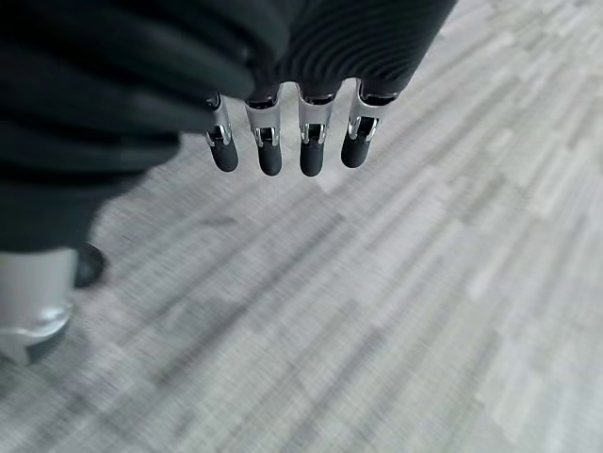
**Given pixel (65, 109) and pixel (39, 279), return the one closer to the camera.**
pixel (65, 109)

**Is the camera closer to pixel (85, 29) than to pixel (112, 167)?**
Yes.

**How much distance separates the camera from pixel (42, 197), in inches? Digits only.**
3.7

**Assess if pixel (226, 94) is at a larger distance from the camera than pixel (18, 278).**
No.

